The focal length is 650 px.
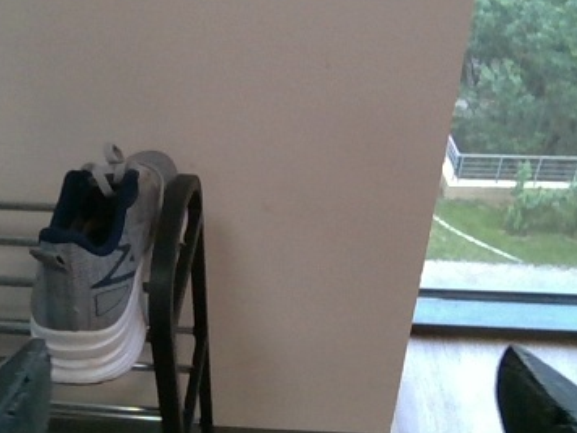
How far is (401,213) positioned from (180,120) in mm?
242

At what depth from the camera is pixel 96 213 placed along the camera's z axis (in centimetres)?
47.5

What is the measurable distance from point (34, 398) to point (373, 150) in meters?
0.56

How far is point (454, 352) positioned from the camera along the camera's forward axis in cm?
119.8

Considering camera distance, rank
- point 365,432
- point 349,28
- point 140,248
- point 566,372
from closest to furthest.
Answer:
point 140,248, point 349,28, point 365,432, point 566,372

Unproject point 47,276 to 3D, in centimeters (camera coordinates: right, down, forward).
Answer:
(-15.0, 3.8, 39.0)

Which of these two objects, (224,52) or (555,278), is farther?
(555,278)

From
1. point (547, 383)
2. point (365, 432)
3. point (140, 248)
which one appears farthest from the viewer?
point (365, 432)

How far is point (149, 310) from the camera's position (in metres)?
0.47

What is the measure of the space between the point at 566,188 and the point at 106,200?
2.943 ft

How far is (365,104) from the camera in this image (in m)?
0.60

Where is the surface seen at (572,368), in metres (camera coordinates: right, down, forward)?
(0.496, 0.267, 1.182)

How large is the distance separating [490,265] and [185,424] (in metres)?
0.80

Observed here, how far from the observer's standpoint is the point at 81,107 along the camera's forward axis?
0.60 m

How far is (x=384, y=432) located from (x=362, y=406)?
0.06 m

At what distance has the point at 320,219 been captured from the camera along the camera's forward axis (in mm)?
675

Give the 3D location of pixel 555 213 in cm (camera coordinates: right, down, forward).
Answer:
(46.1, -0.6, 117.4)

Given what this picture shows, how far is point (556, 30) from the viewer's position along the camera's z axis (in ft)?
3.20

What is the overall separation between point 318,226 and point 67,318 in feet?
1.08

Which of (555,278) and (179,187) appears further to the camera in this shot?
(555,278)

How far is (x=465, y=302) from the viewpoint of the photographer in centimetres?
129.3

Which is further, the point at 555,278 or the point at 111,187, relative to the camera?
the point at 555,278

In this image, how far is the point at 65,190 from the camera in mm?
457
